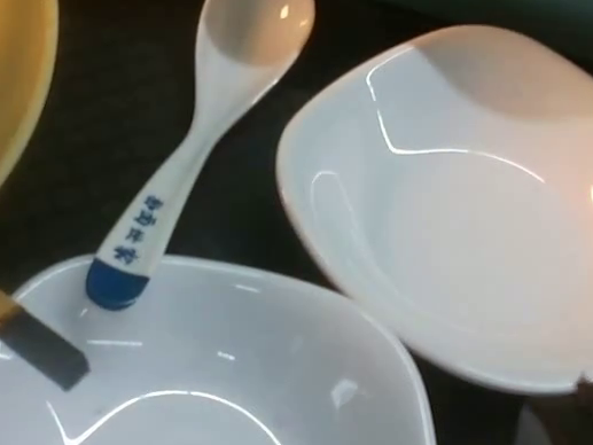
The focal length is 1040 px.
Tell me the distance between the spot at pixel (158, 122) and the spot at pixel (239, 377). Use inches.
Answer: 4.3 inches
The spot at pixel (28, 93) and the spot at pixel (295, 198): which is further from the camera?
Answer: the spot at pixel (295, 198)
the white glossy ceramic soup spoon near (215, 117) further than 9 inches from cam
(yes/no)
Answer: yes
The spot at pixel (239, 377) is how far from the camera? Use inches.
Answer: 12.0 inches
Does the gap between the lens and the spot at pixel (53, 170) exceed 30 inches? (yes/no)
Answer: no
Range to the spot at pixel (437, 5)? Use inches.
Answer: 15.7 inches
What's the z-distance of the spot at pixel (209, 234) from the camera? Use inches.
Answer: 13.6 inches
